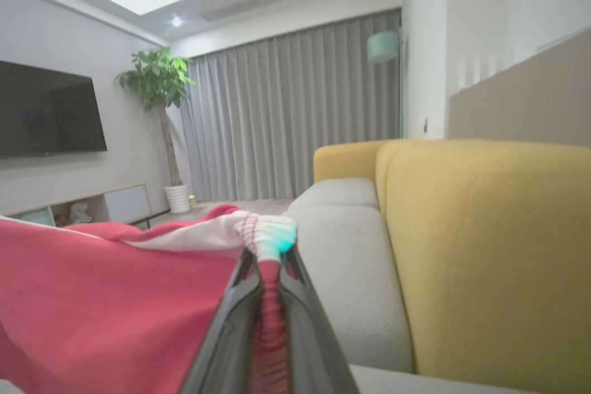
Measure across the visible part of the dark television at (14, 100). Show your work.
Actual size ≈ 75.1 cm
Edge pixels: (12, 62), (19, 158)
Size in pixels = √((19 − 12)² + (158 − 62)²) = 96 px
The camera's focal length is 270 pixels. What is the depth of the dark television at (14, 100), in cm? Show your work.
Distance from the camera = focal length × actual size ÷ size in pixels = 270 × 75.1 ÷ 96 = 211.2 cm
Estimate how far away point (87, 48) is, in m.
2.70
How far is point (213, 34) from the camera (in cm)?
363.9
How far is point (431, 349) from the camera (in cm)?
50.0
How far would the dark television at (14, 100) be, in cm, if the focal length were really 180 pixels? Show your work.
Distance from the camera = focal length × actual size ÷ size in pixels = 180 × 75.1 ÷ 96 = 140.8 cm
